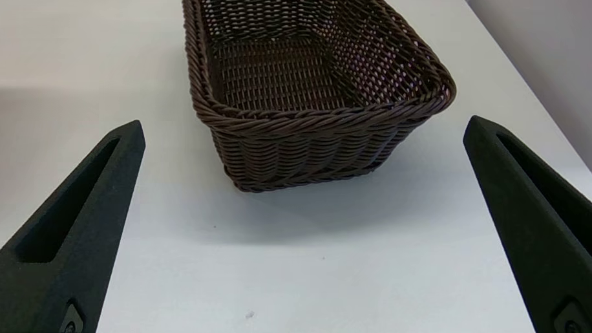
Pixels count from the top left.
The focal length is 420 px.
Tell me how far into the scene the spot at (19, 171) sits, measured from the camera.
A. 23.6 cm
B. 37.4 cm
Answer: B.
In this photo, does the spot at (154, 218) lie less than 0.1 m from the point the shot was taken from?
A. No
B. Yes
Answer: A.
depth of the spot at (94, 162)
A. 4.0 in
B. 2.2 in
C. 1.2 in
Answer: A.
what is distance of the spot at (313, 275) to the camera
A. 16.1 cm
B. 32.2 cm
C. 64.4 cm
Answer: B.
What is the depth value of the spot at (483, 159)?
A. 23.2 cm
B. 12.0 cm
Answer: B.
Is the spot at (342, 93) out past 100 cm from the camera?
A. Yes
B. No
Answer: B.
